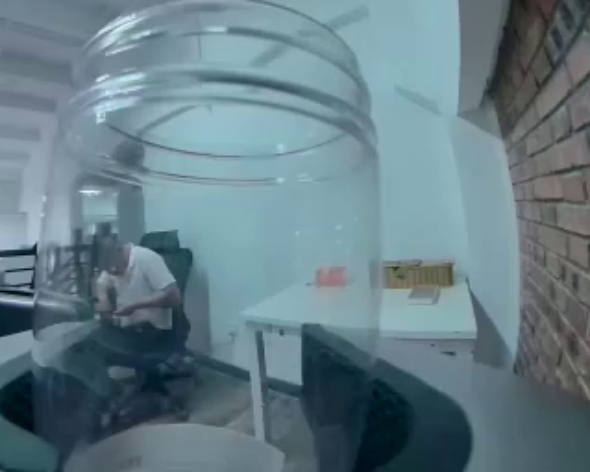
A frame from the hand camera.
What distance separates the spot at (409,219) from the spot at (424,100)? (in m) ~0.528 m
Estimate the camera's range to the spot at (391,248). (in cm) Close to 139.2 cm.
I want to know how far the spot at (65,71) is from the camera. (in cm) Close to 244.6 cm.
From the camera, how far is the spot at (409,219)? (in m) The spot at (409,219) sits about 1.332 m away.
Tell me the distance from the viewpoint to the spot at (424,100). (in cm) About 117.8 cm from the camera.
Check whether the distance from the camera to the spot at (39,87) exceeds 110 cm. yep
